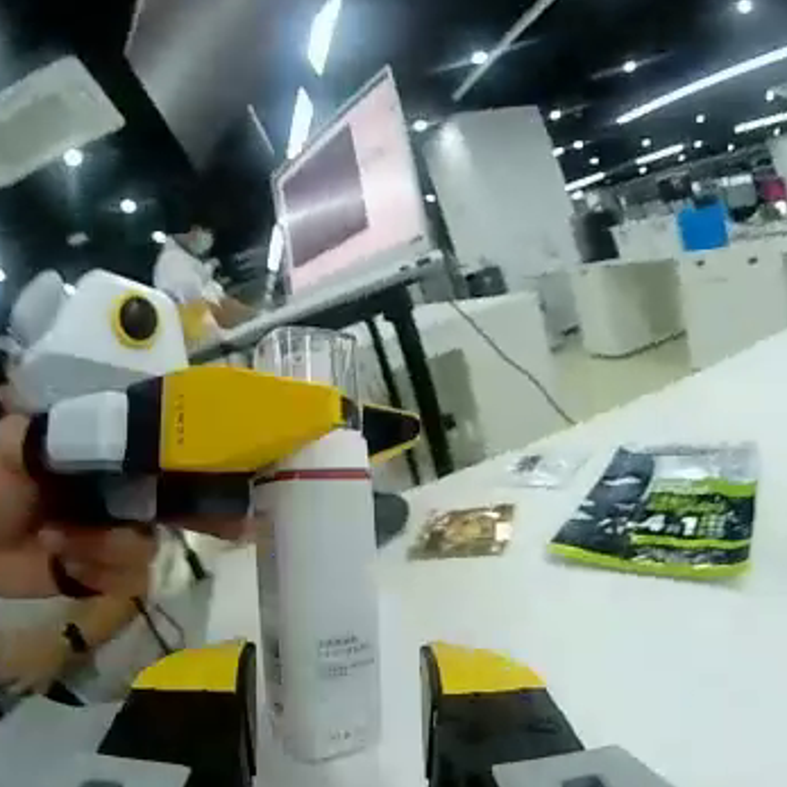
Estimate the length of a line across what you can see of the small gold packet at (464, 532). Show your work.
Physical span ≈ 6.3 cm
Edges: (418, 537), (511, 528)
Span in the image = √((511 - 418)² + (537 - 528)²) = 93 px
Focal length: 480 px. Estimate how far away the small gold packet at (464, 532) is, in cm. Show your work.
Depth = focal length × physical span / span in the image = 480 × 6.3 / 93 = 32.5 cm
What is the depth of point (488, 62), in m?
2.933
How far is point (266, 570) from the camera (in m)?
0.117
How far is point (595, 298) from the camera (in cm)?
296.0
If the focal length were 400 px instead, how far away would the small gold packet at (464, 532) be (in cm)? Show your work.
Depth = focal length × physical span / span in the image = 400 × 6.3 / 93 = 27.1 cm
